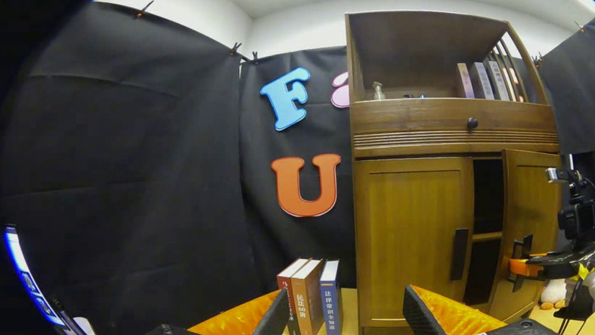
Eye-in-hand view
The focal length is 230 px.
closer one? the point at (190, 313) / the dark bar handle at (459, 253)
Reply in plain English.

It's the dark bar handle at (459, 253).

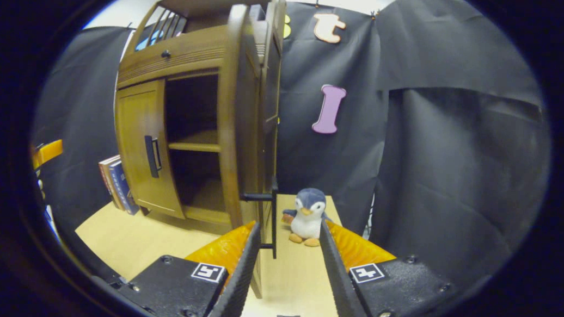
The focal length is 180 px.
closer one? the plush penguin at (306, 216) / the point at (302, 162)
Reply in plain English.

It's the plush penguin at (306, 216).

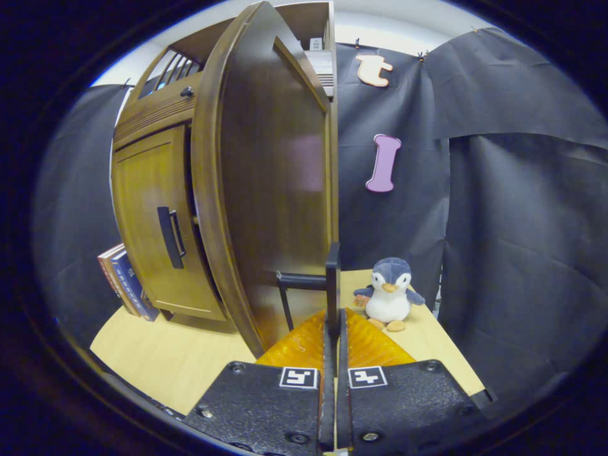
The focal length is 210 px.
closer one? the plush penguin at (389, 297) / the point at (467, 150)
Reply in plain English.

It's the plush penguin at (389, 297).

